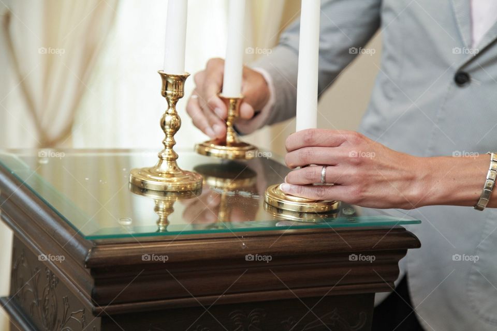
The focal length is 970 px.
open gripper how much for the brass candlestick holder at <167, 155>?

About 9.2 cm.

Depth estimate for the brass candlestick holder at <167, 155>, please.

131.3 cm, roughly.

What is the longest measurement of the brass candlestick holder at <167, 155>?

Looks like 15.5 cm.

